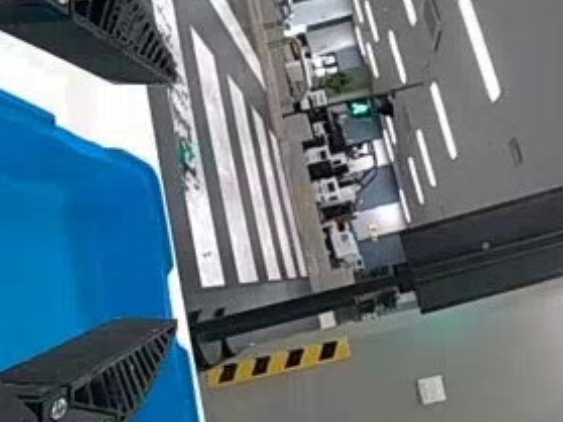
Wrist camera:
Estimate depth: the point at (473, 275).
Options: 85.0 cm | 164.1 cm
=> 164.1 cm
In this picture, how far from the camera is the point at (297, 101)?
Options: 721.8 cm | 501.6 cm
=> 721.8 cm
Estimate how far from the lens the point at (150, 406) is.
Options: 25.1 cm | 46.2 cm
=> 46.2 cm
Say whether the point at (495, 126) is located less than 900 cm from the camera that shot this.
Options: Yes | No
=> Yes
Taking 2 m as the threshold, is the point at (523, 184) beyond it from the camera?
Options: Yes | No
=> Yes
